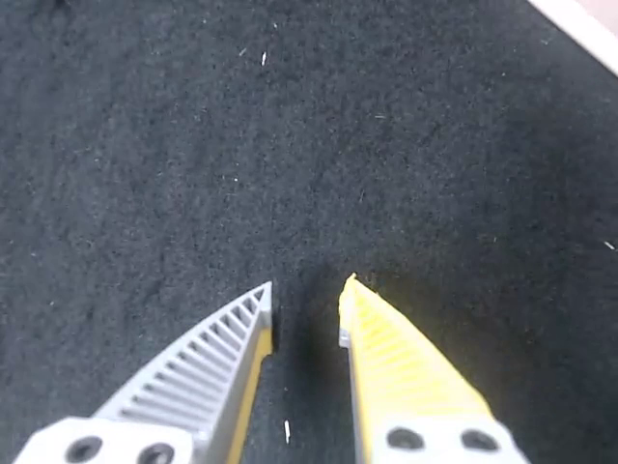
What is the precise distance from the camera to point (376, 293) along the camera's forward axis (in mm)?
140

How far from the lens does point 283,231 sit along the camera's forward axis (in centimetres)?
14.4

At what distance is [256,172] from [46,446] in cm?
9.8

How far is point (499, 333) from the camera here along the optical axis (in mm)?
137

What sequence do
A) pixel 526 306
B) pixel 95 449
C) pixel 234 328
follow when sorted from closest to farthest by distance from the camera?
1. pixel 95 449
2. pixel 234 328
3. pixel 526 306

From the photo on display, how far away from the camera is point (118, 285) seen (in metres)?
0.143

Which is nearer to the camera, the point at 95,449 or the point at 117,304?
the point at 95,449

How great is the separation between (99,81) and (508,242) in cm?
14.9

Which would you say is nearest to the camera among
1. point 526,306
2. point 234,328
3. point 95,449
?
point 95,449

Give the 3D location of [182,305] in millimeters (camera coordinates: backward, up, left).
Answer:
(-142, -26, 37)

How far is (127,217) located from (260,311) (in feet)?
0.204

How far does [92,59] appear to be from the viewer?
0.515ft

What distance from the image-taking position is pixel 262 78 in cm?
15.3

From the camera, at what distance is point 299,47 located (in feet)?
0.507

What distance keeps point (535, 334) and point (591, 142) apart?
0.066 meters

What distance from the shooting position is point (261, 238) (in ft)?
0.473

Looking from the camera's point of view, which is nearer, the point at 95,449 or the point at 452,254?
the point at 95,449

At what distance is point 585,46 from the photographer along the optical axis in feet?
0.489

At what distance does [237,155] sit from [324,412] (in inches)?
3.44

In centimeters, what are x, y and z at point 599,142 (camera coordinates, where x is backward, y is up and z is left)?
(-14.4, 2.7, -9.8)

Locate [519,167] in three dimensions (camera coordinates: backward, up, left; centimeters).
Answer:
(-14.4, 1.9, -7.2)

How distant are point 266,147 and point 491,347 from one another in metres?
0.096

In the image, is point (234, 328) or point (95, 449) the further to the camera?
point (234, 328)
